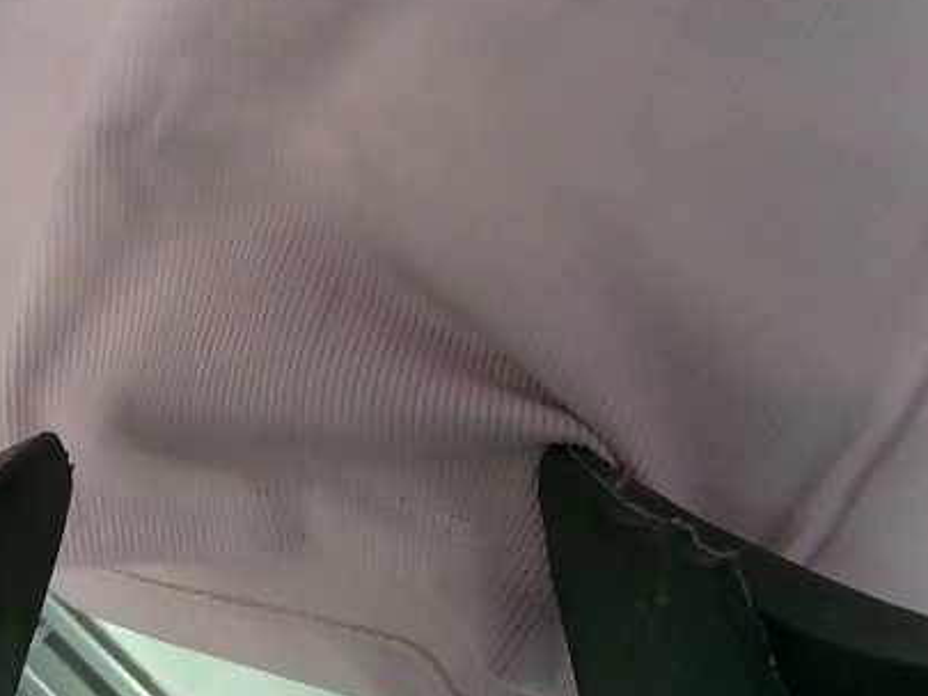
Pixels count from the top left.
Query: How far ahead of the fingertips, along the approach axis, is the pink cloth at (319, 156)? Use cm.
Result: ~3.6 cm
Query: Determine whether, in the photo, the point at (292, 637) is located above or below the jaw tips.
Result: below
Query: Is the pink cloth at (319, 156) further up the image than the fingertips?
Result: yes
